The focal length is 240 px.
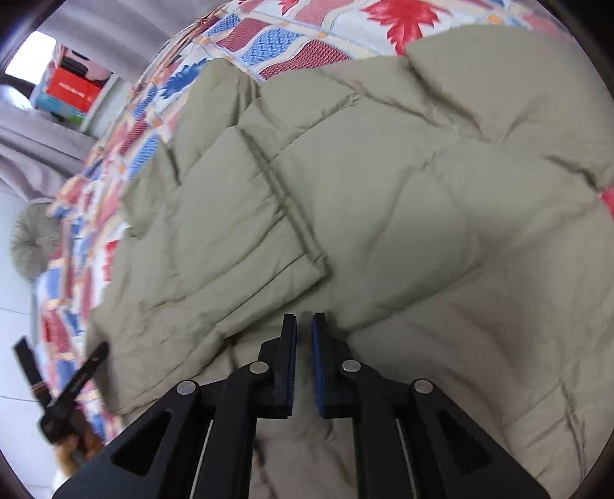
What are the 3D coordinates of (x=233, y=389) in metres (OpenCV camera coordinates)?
(-0.021, 0.040, 0.065)

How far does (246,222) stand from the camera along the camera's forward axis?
0.128 meters

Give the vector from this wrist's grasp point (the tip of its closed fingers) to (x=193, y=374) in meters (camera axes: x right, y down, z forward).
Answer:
(-0.075, 0.041, 0.008)

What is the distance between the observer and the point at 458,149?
87 millimetres

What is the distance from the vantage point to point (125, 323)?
0.184m

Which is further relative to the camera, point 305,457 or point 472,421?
point 305,457

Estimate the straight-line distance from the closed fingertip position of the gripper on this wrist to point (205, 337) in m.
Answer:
0.061

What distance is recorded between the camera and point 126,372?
17.3cm

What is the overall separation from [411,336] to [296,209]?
0.085m

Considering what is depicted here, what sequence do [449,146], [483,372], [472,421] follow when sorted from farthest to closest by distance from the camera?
[449,146] → [483,372] → [472,421]

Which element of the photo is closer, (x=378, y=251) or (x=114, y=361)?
(x=378, y=251)

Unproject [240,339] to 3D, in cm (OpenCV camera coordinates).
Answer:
(-3.4, 4.4, 12.8)

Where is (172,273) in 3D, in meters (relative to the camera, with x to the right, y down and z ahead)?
(-0.094, 0.008, 0.156)

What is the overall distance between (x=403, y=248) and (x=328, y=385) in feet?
0.213

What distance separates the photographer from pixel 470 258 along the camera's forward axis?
0.079 m

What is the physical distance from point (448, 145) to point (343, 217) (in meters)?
0.069

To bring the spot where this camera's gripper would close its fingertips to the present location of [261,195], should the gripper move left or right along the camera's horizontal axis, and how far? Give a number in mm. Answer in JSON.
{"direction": "left", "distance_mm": 23}

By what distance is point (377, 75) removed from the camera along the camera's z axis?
0.387 ft

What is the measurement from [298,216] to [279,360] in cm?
7.3

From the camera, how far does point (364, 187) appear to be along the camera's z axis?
0.367ft

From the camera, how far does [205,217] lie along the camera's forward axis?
0.146 meters

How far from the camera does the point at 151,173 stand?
201mm

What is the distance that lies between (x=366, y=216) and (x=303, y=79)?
130 mm

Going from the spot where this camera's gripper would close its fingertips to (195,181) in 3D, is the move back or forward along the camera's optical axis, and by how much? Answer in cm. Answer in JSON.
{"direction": "forward", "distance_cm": 3.4}

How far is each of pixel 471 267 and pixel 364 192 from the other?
0.205 ft

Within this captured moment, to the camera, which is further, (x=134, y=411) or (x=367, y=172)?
(x=134, y=411)

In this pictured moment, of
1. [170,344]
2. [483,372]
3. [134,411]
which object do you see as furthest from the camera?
[134,411]
